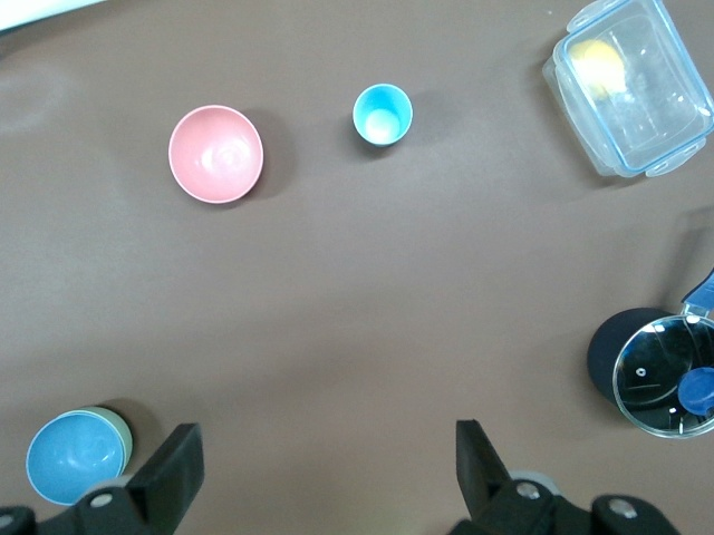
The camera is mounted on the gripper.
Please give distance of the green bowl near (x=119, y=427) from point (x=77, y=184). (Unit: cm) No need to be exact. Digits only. 38
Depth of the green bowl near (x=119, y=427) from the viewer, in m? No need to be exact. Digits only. 0.67
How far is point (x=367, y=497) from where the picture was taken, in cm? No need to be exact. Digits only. 70
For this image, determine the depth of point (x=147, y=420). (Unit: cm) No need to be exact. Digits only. 71
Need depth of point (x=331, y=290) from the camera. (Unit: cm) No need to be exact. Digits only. 67
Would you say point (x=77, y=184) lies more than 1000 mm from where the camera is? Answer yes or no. No.
